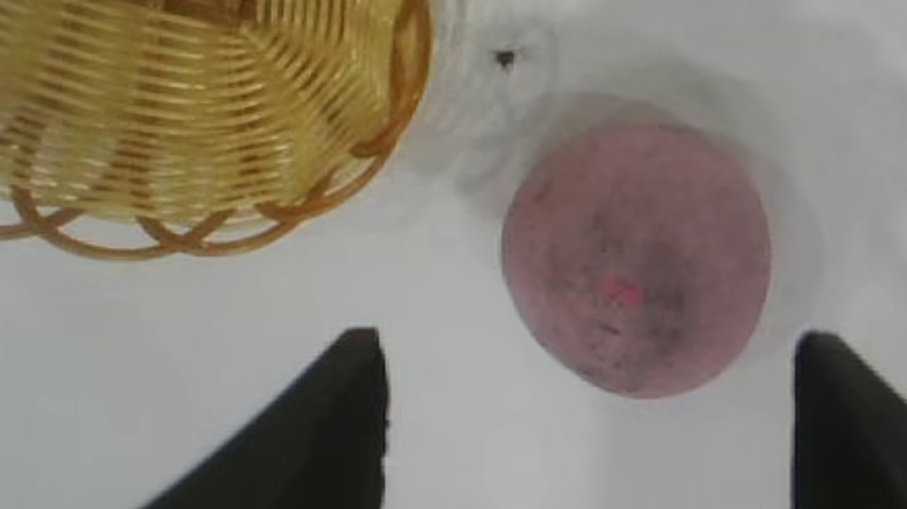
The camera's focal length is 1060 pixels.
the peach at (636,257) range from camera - 22.6 centimeters.
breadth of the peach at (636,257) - 6.3 centimeters.
